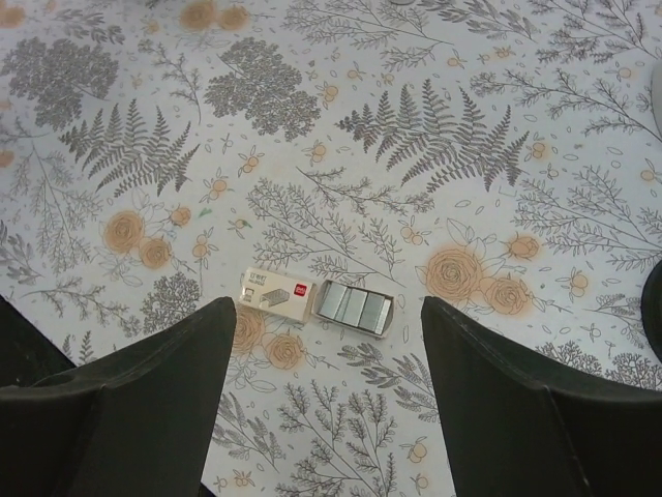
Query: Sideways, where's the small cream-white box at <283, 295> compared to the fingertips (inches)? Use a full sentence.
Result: The off-center distance of the small cream-white box at <283, 295> from the gripper centerline is 1.4 inches left.
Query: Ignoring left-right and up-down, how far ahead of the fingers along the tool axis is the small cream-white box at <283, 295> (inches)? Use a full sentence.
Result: Counting only the direction the gripper points, the small cream-white box at <283, 295> is ahead of the jaw tips by 3.6 inches.
